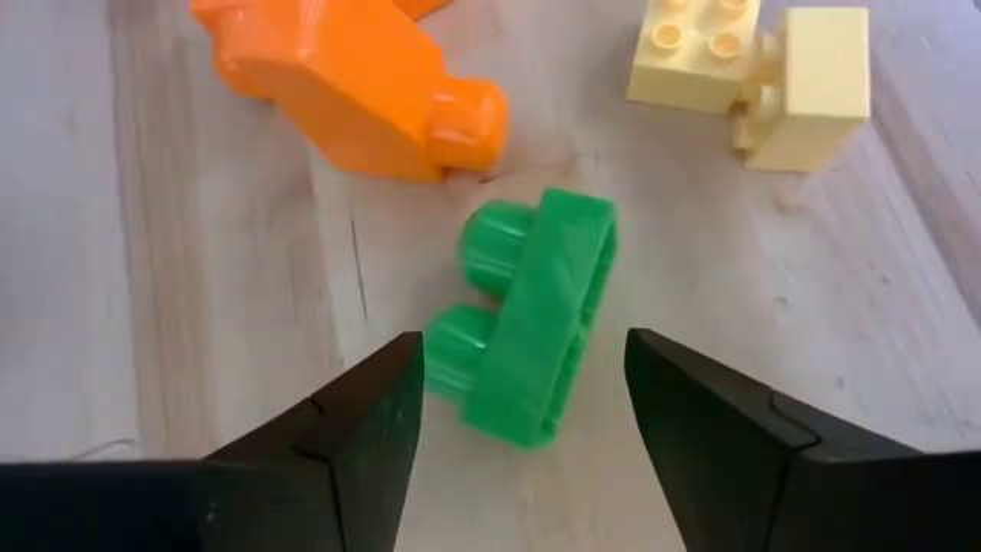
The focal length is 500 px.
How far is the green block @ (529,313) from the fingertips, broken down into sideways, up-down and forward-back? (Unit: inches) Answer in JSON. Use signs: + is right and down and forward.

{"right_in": 0.0, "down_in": -0.2, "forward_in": 0.6}

